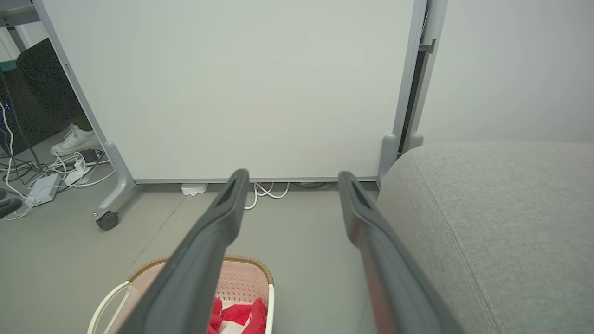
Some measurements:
pixel (467, 224) z-depth (centimetres): 25.8
pixel (130, 122) camera depth (centimetres): 72.7
straight-line distance pixel (47, 64) to pixel (146, 107) (centimetres): 101.6
pixel (171, 26) vs pixel (146, 107) farther: pixel (146, 107)
line length pixel (121, 287) to pixel (130, 122) (centimetres): 53.5
nearest pick (pixel (121, 287), pixel (47, 64)): pixel (121, 287)
pixel (171, 26) to pixel (467, 224) dist (centimetres): 73.9
